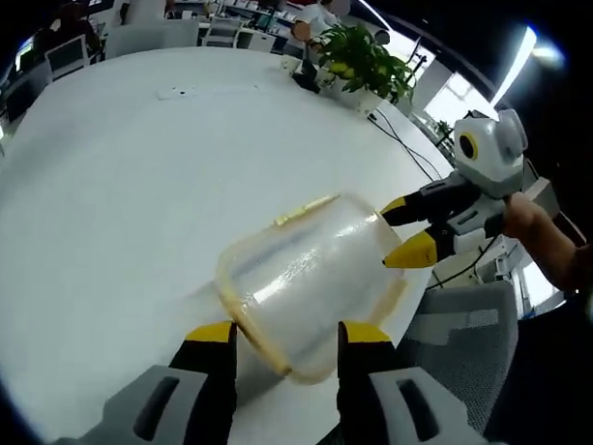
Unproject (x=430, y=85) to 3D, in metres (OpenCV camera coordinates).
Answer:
(3.499, -3.546, 3.518)

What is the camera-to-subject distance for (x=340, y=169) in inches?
14.50

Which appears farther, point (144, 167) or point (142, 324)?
point (144, 167)

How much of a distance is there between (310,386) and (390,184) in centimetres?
43.3

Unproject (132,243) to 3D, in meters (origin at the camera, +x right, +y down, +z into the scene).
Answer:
(-0.159, 0.019, 0.151)

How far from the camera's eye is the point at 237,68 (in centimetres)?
51.2

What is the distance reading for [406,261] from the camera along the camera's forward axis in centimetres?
14.9

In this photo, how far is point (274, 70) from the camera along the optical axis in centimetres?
62.9

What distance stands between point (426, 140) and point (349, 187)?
138.0 centimetres

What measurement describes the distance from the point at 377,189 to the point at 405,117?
4.951 ft

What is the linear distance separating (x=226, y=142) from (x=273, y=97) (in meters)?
0.261

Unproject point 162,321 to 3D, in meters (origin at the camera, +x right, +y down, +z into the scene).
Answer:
(-0.113, 0.084, 0.131)

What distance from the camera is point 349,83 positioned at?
1.820ft

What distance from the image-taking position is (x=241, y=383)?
13.1 centimetres

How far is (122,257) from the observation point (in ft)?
0.456

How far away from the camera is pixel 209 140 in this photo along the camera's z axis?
269 millimetres

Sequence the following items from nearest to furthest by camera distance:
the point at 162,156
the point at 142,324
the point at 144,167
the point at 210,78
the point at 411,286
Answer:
the point at 142,324 < the point at 144,167 < the point at 162,156 < the point at 411,286 < the point at 210,78

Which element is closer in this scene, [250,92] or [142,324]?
[142,324]

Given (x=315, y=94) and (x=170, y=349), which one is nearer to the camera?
(x=170, y=349)

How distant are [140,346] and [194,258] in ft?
0.331

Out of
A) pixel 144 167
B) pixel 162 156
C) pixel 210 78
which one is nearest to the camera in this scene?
pixel 144 167

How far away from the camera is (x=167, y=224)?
0.587 feet

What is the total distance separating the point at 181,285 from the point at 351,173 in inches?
13.48
